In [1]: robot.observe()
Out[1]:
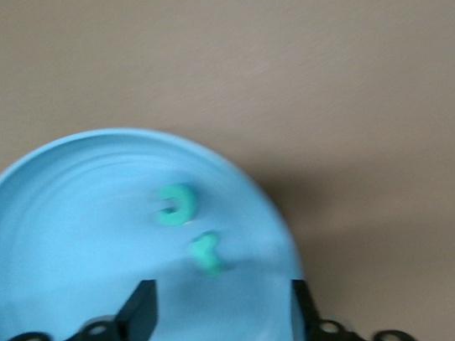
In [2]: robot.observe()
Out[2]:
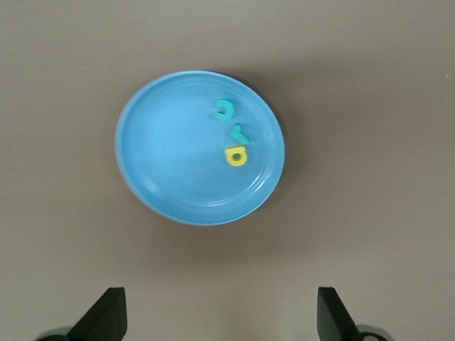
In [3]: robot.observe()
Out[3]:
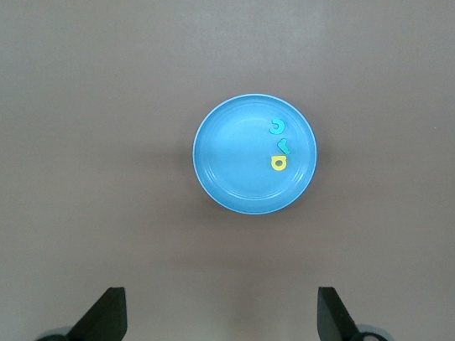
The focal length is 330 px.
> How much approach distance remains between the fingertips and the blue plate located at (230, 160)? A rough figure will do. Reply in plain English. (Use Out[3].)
Close to 15 inches.
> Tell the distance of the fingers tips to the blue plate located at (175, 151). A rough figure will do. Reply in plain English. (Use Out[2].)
Looks like 11 inches.
